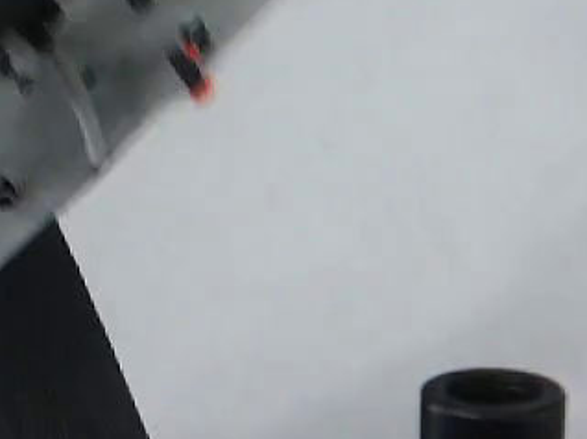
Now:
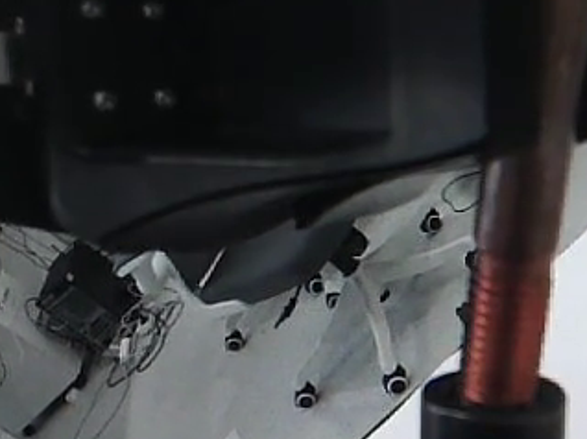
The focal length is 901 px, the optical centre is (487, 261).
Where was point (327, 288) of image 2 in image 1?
[19, 71]
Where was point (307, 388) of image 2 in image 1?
[4, 187]
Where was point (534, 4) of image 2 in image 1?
moved
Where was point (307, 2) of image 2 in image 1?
moved
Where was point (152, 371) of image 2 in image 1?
out of view
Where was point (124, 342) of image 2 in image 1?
out of view
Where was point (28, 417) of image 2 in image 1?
out of view
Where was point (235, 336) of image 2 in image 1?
out of view
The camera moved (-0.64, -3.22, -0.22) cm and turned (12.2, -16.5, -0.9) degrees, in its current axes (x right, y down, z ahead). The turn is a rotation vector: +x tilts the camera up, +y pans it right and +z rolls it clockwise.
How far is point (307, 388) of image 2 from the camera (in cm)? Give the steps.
Same point in image 1: (4, 187)
Lens distortion: small
Without the rotation = (4, 187) rotated by (-12.2, 16.5, 0.9) degrees = (299, 374)
Disparity in y = 374 − 388 = -14 px
Pixels from centre = 374 − 261 = 113 px
Depth = (focal length × move down − pixels from centre × move ahead) / disparity = (901 × (-3.22) − 113 × (-0.22)) / (-14) = (-2901.22 − (-24.86)) / (-14) = -2876.36 / (-14) = 205.5 cm
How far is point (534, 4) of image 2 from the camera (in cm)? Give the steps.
Same point in image 1: it moved, so can't triangulate
Depth by eye ≈ 8.9 cm
